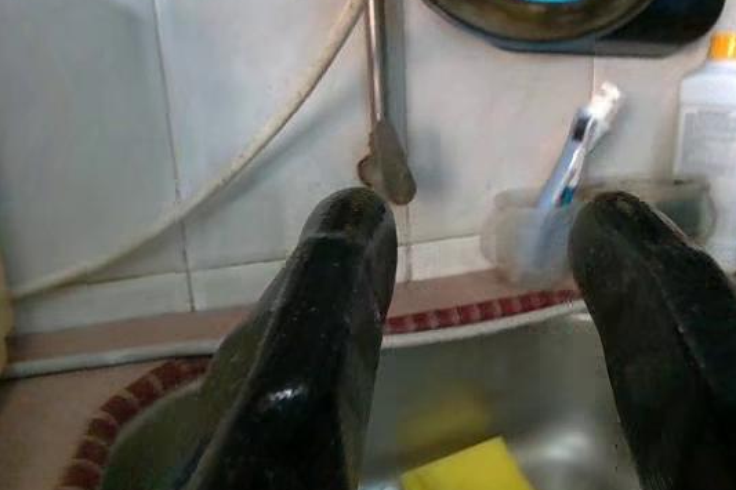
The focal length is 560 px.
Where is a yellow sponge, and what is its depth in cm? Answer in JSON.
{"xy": [475, 479], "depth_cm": 45.6}
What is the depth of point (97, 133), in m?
0.420
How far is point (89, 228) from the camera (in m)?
0.430
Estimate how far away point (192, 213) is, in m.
0.454
